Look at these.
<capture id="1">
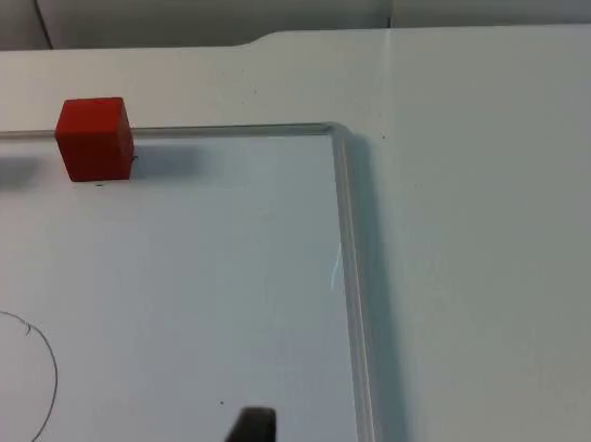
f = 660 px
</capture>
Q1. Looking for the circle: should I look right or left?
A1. left

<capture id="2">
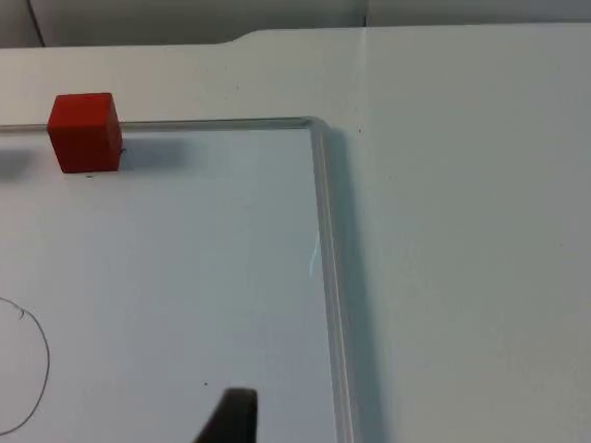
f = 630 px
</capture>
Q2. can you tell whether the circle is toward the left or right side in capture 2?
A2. left

